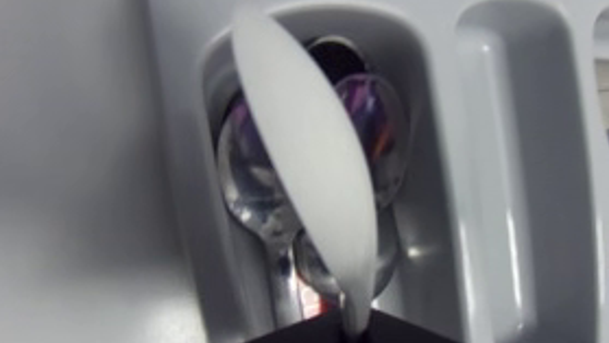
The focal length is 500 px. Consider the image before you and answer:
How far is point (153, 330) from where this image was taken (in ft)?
0.470

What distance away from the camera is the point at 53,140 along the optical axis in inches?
5.29

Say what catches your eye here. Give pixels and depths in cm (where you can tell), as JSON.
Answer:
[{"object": "white spoon", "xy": [297, 114]}, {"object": "grey drawer organizer", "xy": [173, 81], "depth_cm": 11.5}]

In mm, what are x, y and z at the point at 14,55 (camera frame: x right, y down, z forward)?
(-89, -35, 130)

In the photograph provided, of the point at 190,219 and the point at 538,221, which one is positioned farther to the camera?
the point at 538,221

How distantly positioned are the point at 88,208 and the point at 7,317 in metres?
0.045

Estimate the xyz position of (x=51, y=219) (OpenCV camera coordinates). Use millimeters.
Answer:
(-76, 14, 134)

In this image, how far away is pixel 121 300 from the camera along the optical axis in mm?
140

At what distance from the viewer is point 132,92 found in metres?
0.141

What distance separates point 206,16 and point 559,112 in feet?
0.361

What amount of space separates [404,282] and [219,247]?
6.5 centimetres

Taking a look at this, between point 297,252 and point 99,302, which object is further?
point 99,302

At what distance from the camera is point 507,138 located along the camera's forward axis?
0.529 ft

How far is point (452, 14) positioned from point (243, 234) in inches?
3.09

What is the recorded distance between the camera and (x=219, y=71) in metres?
0.120

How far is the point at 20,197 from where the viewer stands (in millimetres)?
131

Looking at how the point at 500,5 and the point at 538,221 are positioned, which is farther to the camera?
the point at 538,221

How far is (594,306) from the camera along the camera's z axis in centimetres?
14.1
